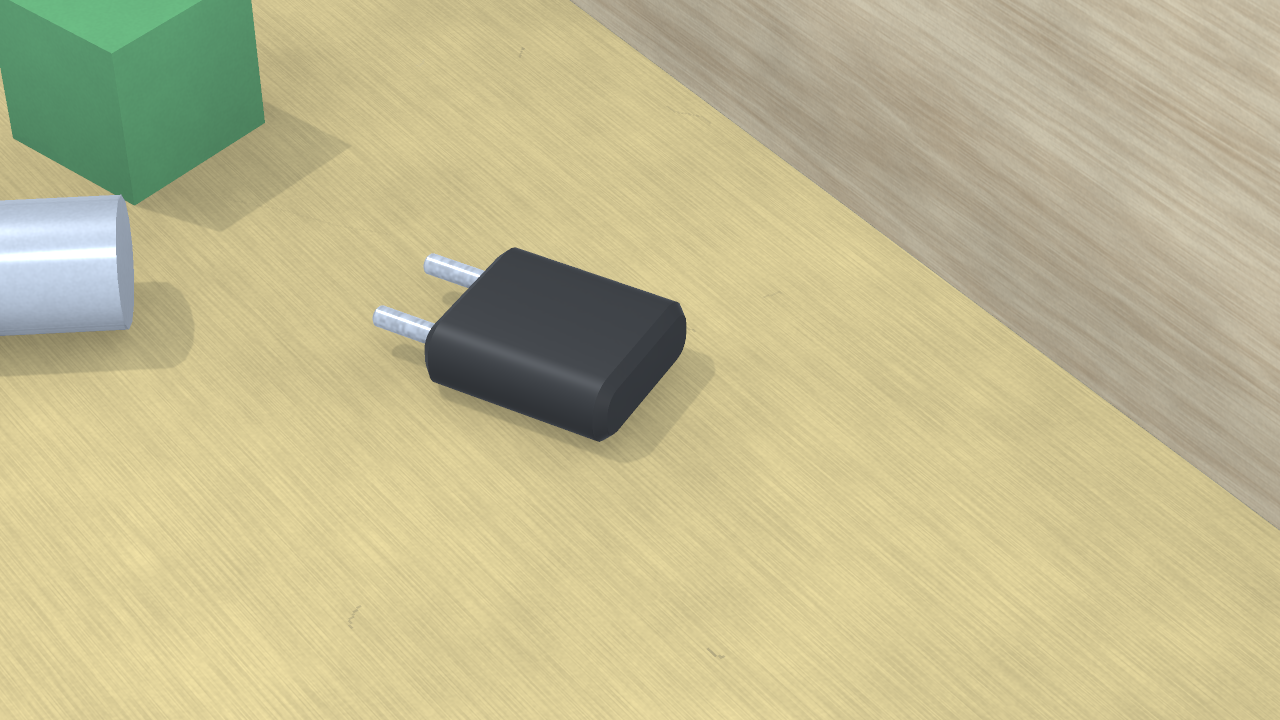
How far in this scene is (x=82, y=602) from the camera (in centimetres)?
52.7

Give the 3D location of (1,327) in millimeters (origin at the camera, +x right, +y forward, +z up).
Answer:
(-126, 575, 6)

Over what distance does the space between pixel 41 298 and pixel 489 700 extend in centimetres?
13.1

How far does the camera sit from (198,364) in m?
0.58

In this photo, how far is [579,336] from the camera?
561 mm

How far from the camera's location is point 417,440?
56.0cm

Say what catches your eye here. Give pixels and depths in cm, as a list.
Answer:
- charger [547, 340]: 56.0 cm

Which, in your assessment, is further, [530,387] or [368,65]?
[368,65]

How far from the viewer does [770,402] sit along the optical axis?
0.57m

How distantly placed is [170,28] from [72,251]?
61 mm

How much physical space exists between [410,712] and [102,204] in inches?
5.22

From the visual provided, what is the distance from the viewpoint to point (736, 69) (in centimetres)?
68.1

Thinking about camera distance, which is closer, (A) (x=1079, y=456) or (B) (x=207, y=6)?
(A) (x=1079, y=456)

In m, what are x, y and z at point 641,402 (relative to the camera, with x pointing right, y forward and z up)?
(0.000, 0.568, -0.008)

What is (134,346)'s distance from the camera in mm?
583

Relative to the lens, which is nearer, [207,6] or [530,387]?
[530,387]

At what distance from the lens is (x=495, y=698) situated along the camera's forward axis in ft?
1.67

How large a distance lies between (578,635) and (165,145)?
163mm
